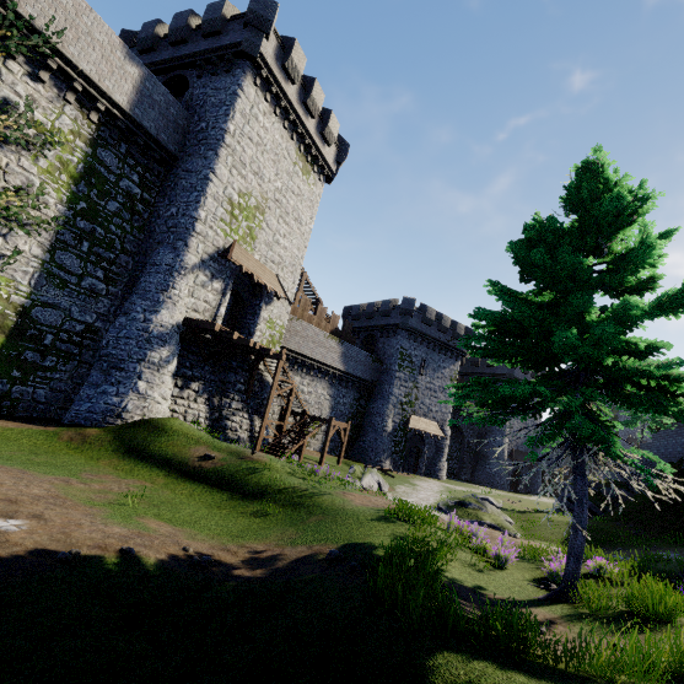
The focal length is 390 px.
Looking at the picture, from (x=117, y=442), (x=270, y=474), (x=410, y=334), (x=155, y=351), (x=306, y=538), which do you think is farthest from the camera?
(x=410, y=334)

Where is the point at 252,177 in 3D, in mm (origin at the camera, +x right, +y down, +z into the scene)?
(-4991, -9160, 22116)

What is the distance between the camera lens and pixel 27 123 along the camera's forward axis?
582 inches

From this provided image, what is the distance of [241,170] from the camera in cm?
2126

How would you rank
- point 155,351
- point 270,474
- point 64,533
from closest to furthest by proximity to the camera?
1. point 64,533
2. point 270,474
3. point 155,351

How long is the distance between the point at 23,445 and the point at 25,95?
1279cm

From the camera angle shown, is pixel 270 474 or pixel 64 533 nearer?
pixel 64 533

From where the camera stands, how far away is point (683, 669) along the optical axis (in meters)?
4.77

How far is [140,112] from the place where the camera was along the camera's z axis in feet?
60.6

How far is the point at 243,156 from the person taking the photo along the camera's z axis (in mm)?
21303

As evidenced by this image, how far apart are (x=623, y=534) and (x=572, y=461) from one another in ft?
45.1

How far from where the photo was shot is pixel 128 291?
19203 millimetres

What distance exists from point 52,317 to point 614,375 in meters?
19.9

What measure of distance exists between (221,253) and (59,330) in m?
7.90

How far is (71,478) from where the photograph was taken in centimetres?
1118

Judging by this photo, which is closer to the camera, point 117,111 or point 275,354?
point 117,111

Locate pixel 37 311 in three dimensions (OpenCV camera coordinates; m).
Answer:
(-12.33, -1.23, 16.11)

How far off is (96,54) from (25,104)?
12.9 feet

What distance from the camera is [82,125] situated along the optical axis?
1681 cm

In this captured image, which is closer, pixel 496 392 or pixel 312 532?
pixel 496 392

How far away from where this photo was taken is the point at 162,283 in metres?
18.1

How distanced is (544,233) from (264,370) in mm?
19456

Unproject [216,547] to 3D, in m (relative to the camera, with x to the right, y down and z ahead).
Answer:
(-2.69, 4.40, 8.41)
